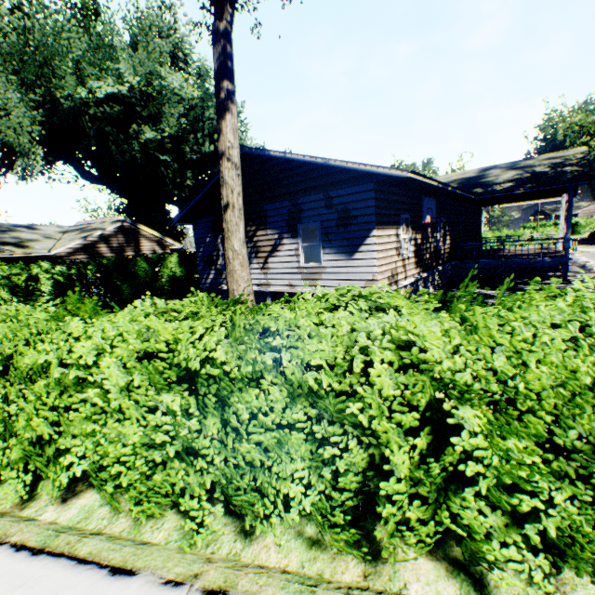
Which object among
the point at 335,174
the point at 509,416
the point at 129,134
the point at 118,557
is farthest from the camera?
the point at 129,134

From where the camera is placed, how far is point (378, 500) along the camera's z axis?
246 cm

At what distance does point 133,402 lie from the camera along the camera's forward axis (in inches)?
115

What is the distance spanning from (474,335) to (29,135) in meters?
32.2

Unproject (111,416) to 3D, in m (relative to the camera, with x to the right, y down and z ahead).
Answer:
(-2.01, 1.28, 3.21)

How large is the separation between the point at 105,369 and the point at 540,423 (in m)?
3.70

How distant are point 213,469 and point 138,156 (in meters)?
24.7

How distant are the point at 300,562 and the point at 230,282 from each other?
270 inches

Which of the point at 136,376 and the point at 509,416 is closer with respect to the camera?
the point at 509,416

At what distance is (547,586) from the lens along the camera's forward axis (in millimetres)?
2059

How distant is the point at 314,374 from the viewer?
7.32 feet

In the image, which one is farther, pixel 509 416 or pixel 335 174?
pixel 335 174

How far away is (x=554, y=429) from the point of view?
211cm

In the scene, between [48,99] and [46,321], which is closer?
[46,321]

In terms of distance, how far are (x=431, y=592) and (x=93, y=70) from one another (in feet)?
92.3

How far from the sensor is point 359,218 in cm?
962

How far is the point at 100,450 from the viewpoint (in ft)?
10.6

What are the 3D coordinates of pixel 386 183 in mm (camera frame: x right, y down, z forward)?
(2844, -3649, 9531)

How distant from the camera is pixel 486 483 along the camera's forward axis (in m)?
2.13

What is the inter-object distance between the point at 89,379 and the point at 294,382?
2.19 metres

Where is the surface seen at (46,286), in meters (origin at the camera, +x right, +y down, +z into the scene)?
(-11.46, -0.49, 13.61)

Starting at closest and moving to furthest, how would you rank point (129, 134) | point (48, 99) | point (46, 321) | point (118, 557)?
point (118, 557) < point (46, 321) < point (48, 99) < point (129, 134)

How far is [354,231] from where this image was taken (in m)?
9.80
